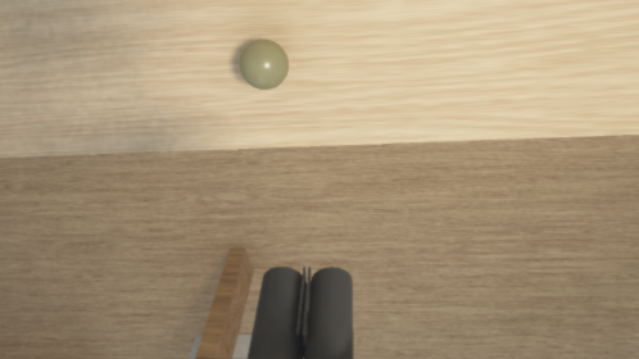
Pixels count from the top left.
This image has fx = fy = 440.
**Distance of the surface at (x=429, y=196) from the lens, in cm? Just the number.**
161.9

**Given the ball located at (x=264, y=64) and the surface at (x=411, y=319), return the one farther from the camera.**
surface at (x=411, y=319)

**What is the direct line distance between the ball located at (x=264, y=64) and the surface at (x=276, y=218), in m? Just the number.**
1.455

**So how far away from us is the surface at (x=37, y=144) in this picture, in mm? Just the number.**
506

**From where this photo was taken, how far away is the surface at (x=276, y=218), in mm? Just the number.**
1789

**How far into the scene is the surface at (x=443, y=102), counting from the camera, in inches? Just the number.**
16.2

